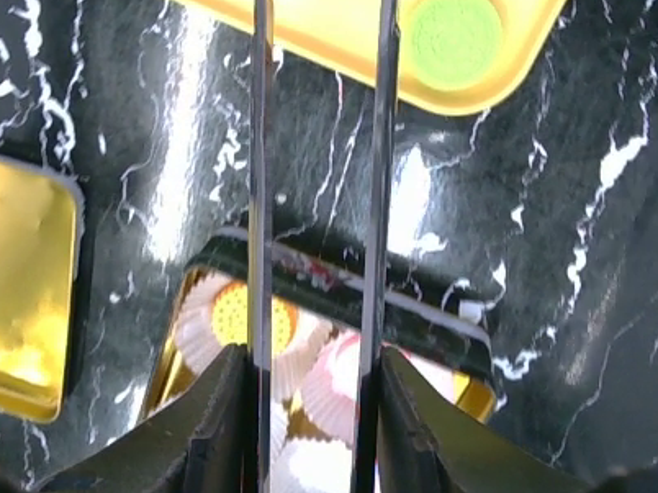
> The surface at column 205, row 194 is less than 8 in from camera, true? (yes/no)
no
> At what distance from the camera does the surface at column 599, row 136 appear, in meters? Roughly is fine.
0.31 m
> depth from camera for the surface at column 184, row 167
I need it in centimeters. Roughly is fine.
35 cm
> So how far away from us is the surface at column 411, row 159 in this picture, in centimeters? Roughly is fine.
33 cm
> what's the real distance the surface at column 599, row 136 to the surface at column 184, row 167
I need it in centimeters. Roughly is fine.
21 cm
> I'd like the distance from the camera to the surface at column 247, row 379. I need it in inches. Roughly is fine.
5 in
